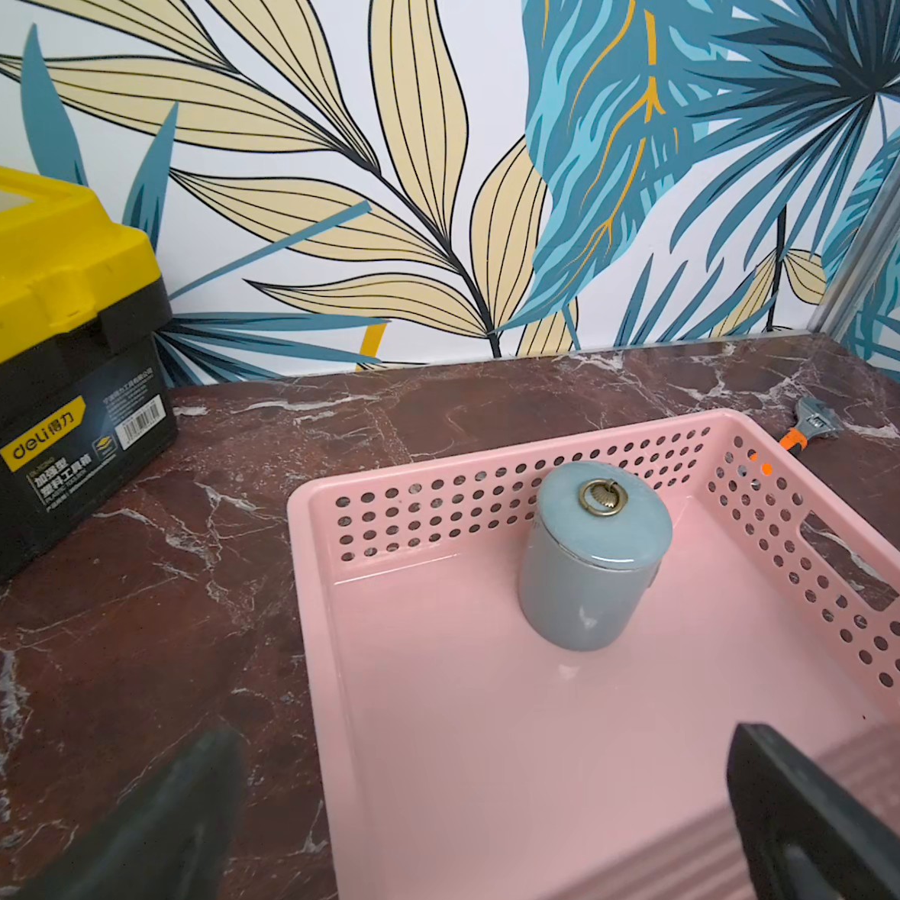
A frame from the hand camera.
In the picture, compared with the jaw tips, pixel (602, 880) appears lower.
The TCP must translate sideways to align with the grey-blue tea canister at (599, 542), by 6 cm to the right.
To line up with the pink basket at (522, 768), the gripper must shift right.
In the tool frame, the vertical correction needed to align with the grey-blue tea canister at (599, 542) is 8 cm down.
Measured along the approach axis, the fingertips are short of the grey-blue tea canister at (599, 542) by 16 cm.
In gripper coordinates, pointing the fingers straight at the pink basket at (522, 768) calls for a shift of 2 cm to the right and 18 cm down.
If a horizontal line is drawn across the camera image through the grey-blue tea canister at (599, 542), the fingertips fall below it.
